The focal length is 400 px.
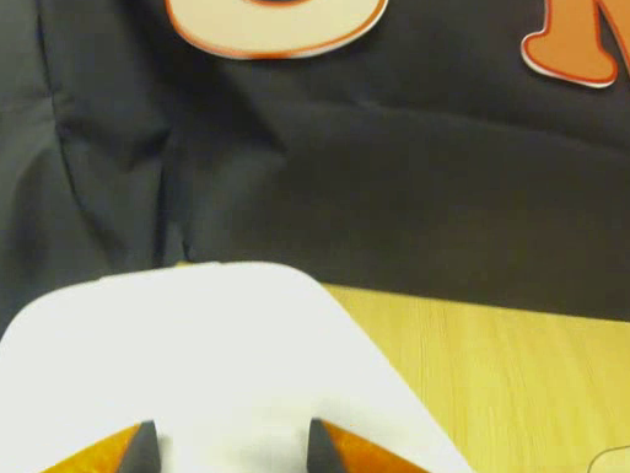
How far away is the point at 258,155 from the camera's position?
0.293 meters

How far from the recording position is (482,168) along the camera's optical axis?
0.248 meters

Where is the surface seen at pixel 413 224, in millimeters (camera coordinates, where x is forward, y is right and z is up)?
(282, 72, 11)

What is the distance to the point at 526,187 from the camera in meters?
0.244

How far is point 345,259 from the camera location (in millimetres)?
310

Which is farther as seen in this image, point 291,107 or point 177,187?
point 177,187

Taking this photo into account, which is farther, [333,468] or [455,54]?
[455,54]

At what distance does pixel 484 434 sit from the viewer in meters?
0.190

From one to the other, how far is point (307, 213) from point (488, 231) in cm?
13.7

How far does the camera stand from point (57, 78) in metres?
0.303

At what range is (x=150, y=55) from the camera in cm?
30.1

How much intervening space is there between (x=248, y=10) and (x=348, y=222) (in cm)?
19.4

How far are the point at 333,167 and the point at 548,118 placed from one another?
160 mm

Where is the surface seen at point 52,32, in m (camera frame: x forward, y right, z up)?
(0.272, -0.238, 0.238)

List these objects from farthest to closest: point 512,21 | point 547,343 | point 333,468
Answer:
point 547,343, point 512,21, point 333,468

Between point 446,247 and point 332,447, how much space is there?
0.198m

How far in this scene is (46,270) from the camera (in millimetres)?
343
